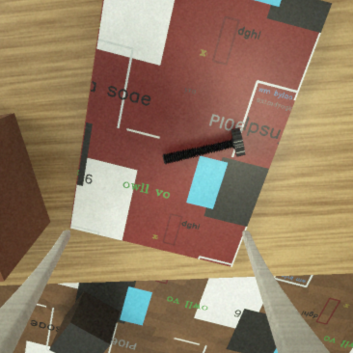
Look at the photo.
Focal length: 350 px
Q: Please determine whether the block located at (86, 331) is closer to the camera than the bolt located at (209, 148).
A: Nope
Q: camera to point (320, 231) distance pls
[mm] Digits only.
A: 287
Q: How far away does point (40, 26) sit from the point where this was shot, in mm? Digits only.
A: 239
